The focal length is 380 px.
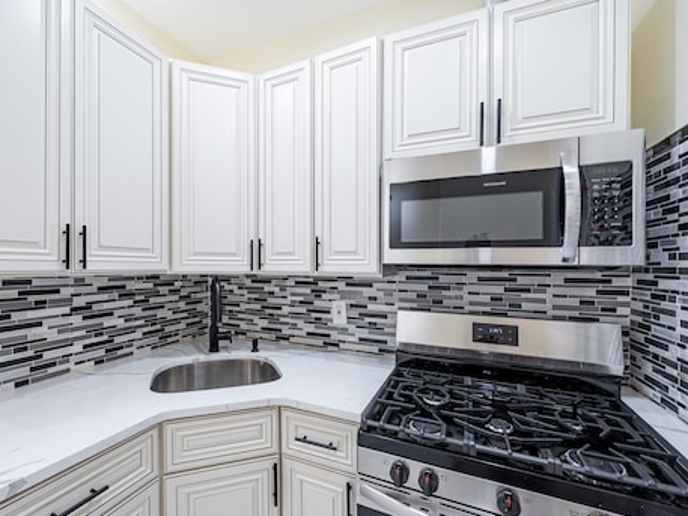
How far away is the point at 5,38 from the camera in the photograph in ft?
3.19

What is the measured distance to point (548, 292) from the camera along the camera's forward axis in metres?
1.63

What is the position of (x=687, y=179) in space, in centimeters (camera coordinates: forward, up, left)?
(124, 22, -96)

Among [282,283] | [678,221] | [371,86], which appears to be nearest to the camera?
[678,221]

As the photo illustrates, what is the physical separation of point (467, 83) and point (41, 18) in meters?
1.39

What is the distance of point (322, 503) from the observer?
1.24 meters

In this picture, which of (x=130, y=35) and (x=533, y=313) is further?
(x=533, y=313)

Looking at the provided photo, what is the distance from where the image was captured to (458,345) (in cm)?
158

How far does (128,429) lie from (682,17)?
1.97 m

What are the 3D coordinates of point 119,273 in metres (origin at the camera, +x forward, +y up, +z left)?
(1.30, -0.06, 0.83)

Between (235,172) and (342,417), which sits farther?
(235,172)

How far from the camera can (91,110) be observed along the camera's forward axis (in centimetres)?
122

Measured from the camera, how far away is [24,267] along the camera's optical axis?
0.99 m

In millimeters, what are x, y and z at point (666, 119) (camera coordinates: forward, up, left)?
(1346, 425, -984)

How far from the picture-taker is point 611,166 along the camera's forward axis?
1265 mm

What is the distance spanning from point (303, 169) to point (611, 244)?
1.11 metres

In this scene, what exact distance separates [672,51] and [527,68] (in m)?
0.38

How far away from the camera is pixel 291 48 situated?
2115 mm

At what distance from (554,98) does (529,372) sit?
0.95m

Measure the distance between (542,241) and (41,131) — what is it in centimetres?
158

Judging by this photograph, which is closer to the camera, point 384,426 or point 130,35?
point 384,426

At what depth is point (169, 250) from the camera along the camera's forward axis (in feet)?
5.03

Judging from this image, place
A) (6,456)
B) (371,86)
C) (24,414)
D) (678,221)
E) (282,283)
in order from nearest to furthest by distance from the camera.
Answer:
1. (6,456)
2. (24,414)
3. (678,221)
4. (371,86)
5. (282,283)
